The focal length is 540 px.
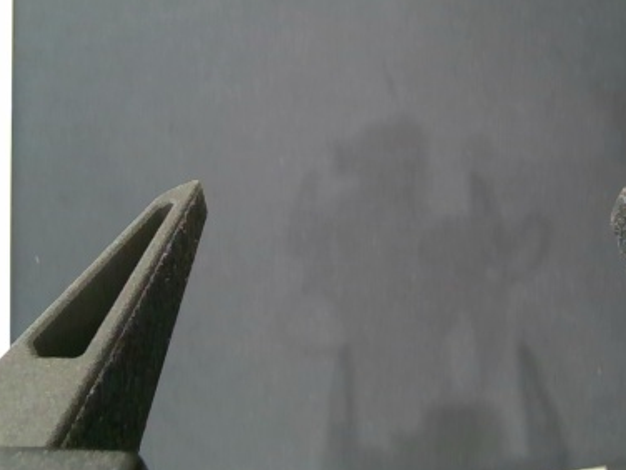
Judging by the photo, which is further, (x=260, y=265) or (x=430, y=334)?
(x=260, y=265)

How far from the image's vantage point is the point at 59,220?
38.8 cm

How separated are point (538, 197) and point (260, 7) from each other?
24.2 cm

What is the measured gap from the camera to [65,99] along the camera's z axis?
41.4 cm

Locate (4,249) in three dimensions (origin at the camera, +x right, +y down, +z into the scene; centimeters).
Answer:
(-21.1, 0.9, 39.2)

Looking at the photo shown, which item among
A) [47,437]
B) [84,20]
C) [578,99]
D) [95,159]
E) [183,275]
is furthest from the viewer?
[84,20]

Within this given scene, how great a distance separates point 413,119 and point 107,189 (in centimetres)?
21.5

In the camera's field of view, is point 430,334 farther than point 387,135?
No

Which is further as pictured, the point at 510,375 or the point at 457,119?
the point at 457,119

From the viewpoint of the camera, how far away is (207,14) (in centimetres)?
40.7

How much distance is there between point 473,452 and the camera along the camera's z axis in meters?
0.293

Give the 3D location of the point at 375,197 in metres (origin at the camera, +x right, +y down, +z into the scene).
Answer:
(0.041, -0.024, 0.343)

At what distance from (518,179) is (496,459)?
16.3 cm

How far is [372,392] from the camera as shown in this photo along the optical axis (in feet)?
1.029

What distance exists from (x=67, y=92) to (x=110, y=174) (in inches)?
3.15

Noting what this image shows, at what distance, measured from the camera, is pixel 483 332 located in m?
0.307

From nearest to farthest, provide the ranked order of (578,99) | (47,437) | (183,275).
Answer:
(47,437) < (183,275) < (578,99)

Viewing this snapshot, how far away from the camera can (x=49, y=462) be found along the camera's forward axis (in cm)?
6.5

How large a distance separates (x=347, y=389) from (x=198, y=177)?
171 mm

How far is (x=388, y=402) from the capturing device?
31.0 cm

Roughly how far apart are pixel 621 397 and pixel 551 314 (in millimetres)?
57

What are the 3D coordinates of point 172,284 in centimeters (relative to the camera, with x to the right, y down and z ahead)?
(-2.6, 0.9, 10.6)

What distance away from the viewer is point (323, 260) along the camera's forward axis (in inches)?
13.38
